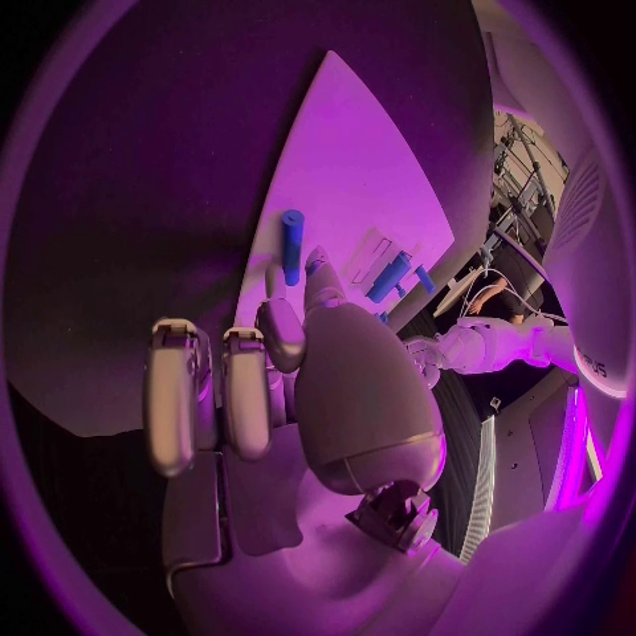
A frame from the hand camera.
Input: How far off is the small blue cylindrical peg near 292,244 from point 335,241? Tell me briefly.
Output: That's roughly 5 centimeters.
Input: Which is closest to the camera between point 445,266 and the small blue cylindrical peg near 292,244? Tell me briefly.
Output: The nearer one is the small blue cylindrical peg near 292,244.
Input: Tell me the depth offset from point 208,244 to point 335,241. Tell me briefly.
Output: Depth difference is 5 centimeters.
